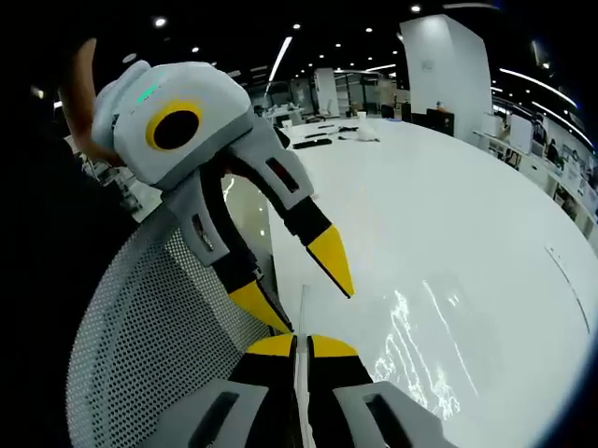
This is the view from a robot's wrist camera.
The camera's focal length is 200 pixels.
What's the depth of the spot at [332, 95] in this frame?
5.055 m

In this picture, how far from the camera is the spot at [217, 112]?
0.075 m

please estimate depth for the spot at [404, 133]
0.869 m

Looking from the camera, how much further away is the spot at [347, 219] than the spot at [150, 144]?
0.276 m

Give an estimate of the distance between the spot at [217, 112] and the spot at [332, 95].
6.866 m

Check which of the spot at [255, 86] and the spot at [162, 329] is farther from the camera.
the spot at [255, 86]

